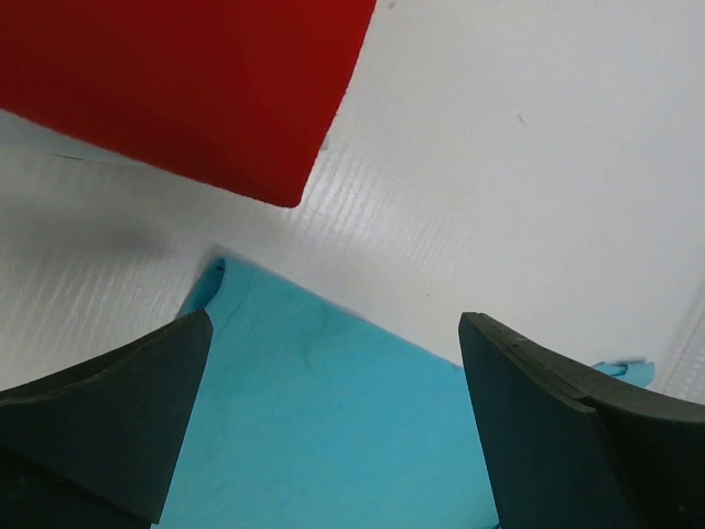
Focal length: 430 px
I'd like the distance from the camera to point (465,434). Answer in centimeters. 33.7 cm
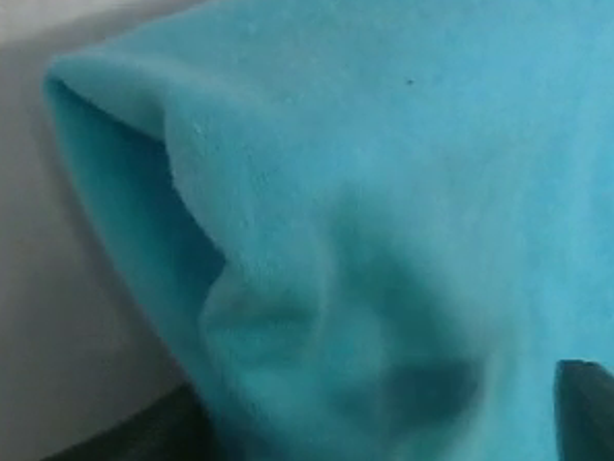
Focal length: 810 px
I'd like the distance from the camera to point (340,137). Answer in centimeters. 11.4 cm
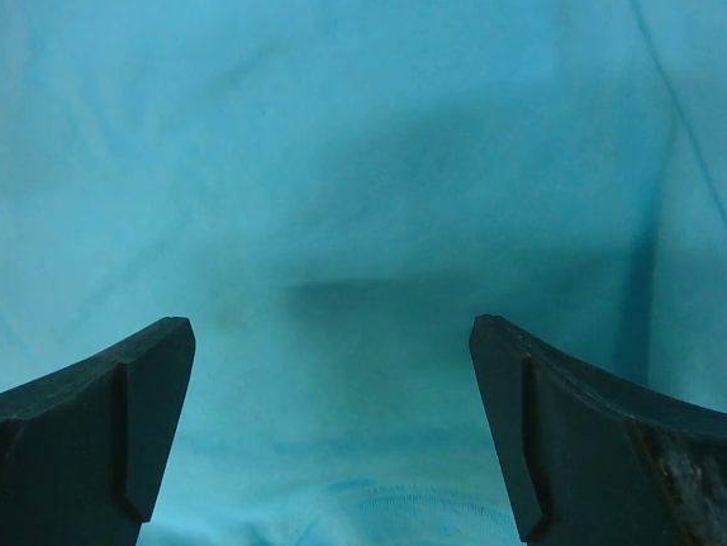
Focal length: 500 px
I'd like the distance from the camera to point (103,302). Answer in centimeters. 20.6 cm
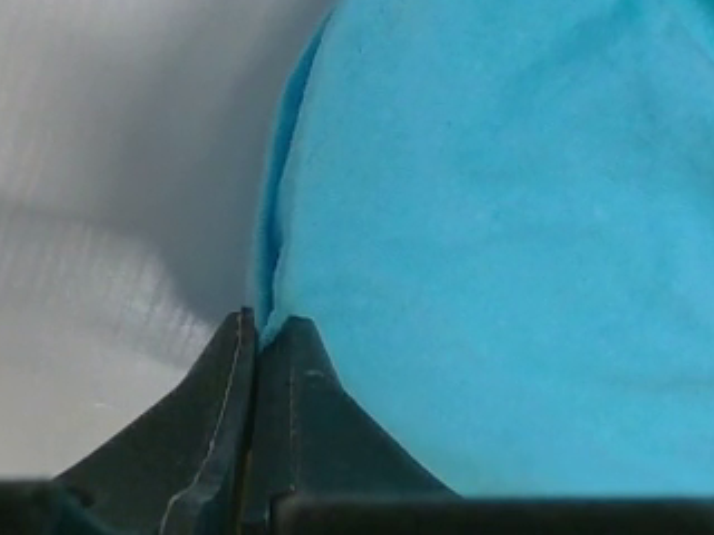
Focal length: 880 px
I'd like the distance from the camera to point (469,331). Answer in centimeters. 20.6 cm
